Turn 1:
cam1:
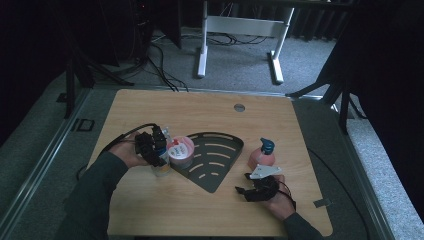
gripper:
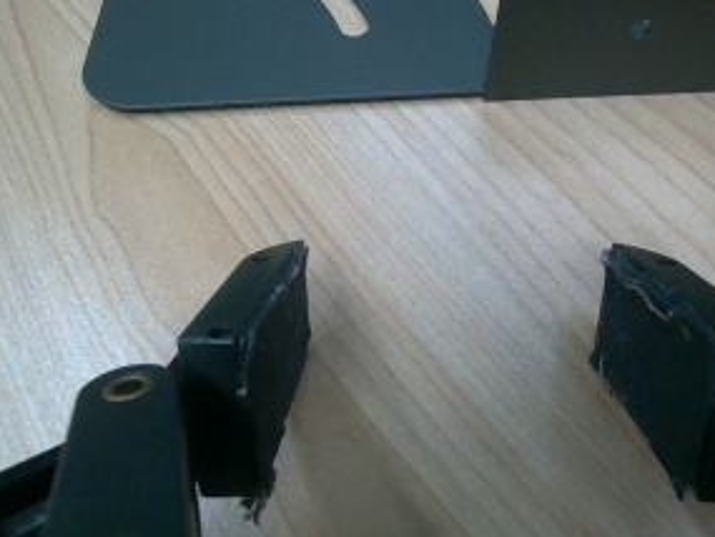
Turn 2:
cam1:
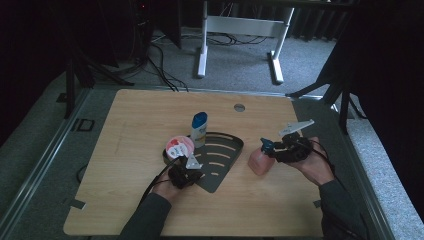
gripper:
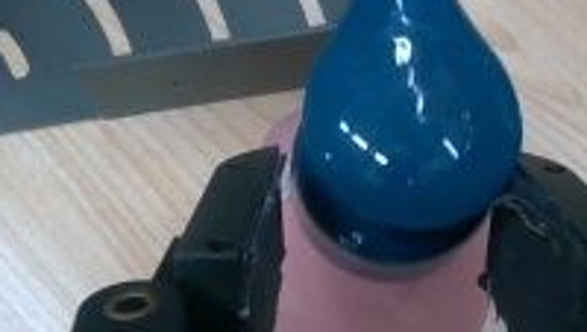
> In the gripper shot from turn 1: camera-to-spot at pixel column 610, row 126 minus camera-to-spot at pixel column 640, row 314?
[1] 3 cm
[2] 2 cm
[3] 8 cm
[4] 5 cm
[4] 5 cm
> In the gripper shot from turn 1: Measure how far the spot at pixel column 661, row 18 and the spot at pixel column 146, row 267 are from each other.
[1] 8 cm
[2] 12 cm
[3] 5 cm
[2] 12 cm
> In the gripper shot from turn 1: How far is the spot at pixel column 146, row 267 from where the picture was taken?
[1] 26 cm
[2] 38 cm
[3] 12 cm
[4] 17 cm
[3] 12 cm
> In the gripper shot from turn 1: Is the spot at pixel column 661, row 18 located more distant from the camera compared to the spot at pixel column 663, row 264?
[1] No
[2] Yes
[2] Yes
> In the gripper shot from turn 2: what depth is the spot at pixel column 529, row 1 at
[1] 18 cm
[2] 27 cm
[2] 27 cm
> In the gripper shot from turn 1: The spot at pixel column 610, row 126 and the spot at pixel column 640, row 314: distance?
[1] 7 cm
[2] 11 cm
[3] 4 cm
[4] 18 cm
[1] 7 cm
